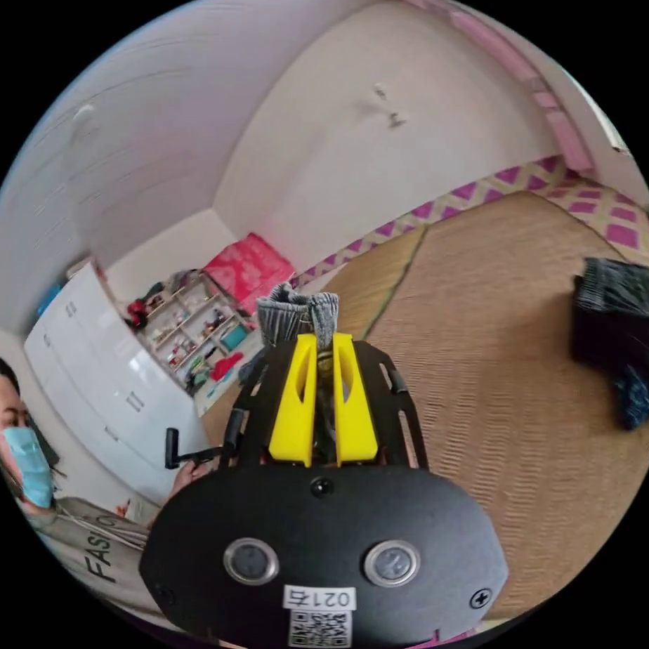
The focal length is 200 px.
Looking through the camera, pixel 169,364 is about 3.07 m away.
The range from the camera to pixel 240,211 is 3.72 m.
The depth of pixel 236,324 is 3.92 m.
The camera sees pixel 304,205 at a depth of 2.95 m.
